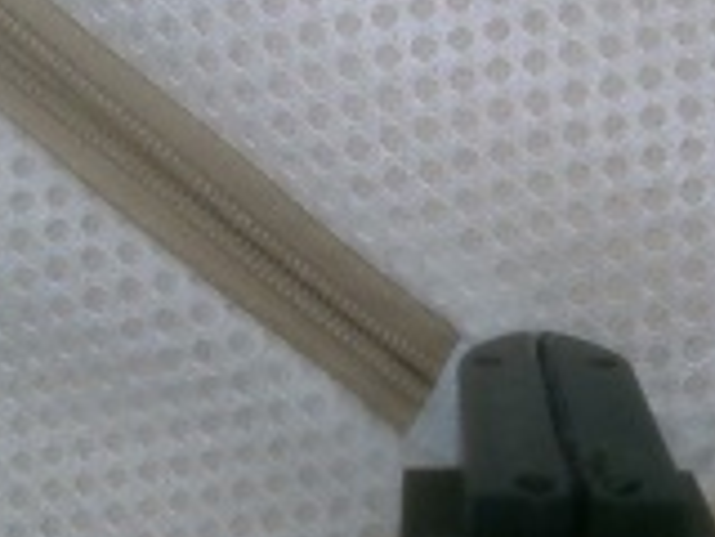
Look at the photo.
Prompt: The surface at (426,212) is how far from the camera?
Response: I'd say 11.7cm.

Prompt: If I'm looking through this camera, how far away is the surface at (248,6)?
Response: Estimated at 12.3cm.

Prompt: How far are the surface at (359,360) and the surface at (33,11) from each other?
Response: Just about 6.6cm.

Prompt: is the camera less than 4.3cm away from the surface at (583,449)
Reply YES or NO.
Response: NO

